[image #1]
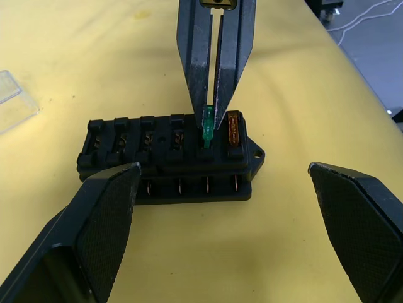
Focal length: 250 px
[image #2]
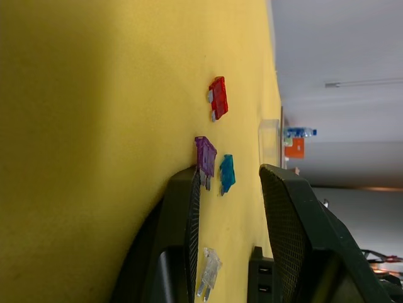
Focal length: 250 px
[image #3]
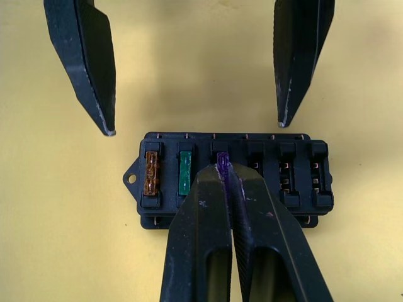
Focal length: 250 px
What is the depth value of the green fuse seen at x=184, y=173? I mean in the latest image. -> 11.3 cm.
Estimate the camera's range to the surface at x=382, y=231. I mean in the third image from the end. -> 6.1 cm.
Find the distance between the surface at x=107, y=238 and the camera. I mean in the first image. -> 7.0 cm.
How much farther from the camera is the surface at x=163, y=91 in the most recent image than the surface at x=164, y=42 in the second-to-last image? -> 6.1 cm.
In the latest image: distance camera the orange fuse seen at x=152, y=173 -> 11.3 cm.
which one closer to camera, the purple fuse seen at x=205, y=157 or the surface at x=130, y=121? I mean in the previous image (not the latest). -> The surface at x=130, y=121.
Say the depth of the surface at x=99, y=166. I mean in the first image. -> 13.2 cm.
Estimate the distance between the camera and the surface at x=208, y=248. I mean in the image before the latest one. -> 11.6 cm.
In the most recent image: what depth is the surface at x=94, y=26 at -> 9.2 cm.
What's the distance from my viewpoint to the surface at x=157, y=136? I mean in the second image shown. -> 7.8 cm.
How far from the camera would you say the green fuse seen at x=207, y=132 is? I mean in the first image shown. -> 12.4 cm.
